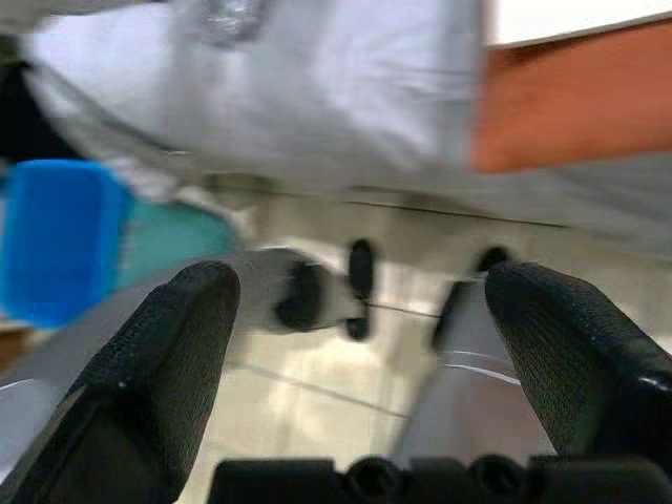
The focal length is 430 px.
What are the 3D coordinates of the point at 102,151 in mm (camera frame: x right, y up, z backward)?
(-310, 128, -567)

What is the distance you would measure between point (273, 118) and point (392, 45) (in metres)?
0.112

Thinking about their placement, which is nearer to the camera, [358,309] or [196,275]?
[196,275]

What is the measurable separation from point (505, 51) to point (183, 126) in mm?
307

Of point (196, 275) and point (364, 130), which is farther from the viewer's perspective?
point (364, 130)

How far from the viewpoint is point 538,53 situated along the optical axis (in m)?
0.185

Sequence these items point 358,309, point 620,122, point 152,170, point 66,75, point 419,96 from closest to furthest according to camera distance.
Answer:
point 620,122 → point 419,96 → point 66,75 → point 152,170 → point 358,309

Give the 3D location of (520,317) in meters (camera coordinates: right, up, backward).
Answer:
(0.039, -0.015, -0.090)

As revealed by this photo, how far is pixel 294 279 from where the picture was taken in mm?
449

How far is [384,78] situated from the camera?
0.310 meters

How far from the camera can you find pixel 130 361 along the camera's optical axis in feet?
0.207

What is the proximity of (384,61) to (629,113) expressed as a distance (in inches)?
6.79

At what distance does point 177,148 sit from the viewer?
17.43 inches

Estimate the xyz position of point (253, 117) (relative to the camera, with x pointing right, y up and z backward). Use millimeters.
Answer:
(-70, 111, -363)

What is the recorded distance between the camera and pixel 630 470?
0.164ft

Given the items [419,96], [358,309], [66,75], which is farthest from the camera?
[358,309]

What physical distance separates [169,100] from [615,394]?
40.6 centimetres

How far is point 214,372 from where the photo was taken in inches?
3.49

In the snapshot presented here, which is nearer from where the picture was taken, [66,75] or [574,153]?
[574,153]

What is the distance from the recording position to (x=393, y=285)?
74.2 centimetres

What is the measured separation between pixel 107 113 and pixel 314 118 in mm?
230

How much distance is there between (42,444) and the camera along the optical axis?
5.3 cm
